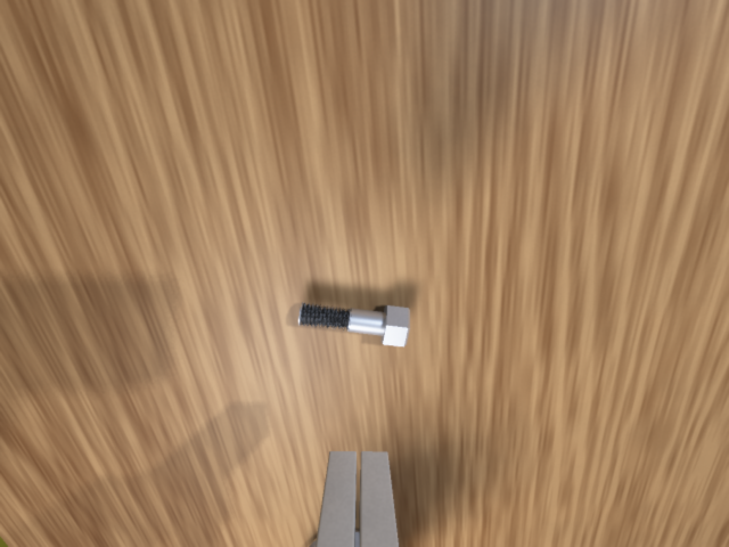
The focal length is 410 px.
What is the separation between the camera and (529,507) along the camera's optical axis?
0.750 feet

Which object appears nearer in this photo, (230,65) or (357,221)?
(230,65)

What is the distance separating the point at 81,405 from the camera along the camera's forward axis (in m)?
0.199

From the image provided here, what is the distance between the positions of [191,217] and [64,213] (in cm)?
4.9

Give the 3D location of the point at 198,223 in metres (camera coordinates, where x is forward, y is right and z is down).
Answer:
(0.157, -0.064, -0.019)

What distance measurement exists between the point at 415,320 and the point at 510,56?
0.104m

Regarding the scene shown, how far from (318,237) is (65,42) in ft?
0.337

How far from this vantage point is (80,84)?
13.6 cm

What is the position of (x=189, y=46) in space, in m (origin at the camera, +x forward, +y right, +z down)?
(0.131, -0.056, -0.073)

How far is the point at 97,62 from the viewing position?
0.133 metres

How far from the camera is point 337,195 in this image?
5.98 inches

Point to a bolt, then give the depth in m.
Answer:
(361, 321), 0.162 m

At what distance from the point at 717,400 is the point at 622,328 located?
0.068 metres

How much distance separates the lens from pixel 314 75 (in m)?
0.134

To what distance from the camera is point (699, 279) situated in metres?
0.165

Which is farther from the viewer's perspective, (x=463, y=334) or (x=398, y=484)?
(x=398, y=484)

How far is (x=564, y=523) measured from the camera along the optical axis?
0.234m

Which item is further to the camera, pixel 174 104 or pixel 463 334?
pixel 463 334
